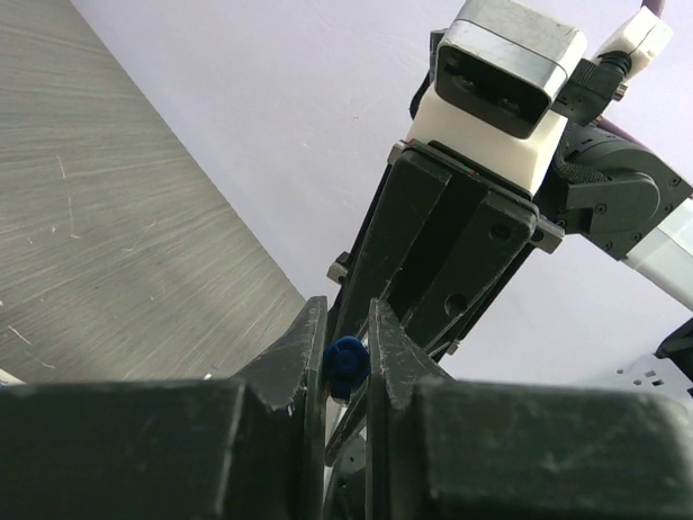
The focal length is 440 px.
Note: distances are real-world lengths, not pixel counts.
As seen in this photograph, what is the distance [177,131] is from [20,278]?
1.265 ft

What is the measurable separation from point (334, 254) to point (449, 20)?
366 millimetres

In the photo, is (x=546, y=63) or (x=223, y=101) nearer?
(x=546, y=63)

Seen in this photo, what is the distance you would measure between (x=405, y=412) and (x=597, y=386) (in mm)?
791

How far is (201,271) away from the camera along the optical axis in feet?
1.605

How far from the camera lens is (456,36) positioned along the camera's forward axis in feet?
0.461

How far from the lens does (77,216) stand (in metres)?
0.384

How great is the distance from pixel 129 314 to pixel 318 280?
0.370 m

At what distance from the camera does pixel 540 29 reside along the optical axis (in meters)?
0.137

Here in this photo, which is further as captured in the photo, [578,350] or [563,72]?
[578,350]

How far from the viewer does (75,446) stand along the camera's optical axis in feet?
0.105

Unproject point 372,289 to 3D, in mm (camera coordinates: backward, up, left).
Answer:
(-181, -12, -11)

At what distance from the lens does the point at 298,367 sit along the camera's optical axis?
0.287 feet

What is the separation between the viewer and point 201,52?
0.635 meters

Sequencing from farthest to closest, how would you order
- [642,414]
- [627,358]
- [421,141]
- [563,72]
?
[627,358] → [421,141] → [563,72] → [642,414]

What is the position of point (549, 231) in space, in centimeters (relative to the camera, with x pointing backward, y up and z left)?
(-17.8, 1.2, -8.2)

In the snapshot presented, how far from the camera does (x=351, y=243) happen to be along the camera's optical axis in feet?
2.262

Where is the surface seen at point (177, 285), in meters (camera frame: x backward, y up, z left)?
(-0.440, -0.025, 0.169)

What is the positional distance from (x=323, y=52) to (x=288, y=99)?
81 mm

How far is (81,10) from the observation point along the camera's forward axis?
0.639 meters

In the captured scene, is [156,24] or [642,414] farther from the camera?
[156,24]

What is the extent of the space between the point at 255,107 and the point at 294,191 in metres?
0.134

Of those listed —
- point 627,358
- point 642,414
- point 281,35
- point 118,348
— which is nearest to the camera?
point 642,414
